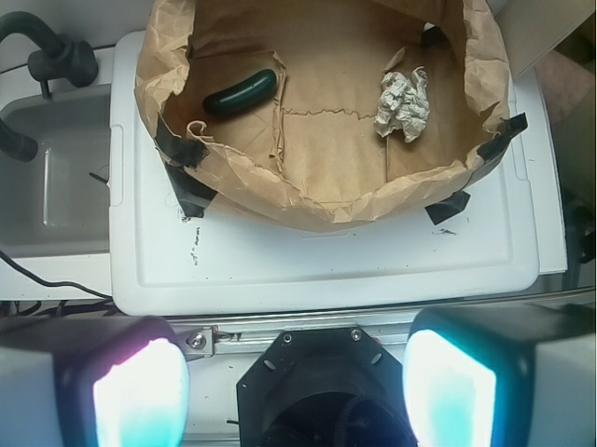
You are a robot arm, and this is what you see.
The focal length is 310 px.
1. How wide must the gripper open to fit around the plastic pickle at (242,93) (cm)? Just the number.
2.6
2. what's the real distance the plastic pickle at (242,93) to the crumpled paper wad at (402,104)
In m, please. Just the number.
0.145
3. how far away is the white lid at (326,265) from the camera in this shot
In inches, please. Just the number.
11.3
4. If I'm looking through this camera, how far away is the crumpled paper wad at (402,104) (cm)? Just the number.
26.2
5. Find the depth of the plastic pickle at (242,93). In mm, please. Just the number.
285
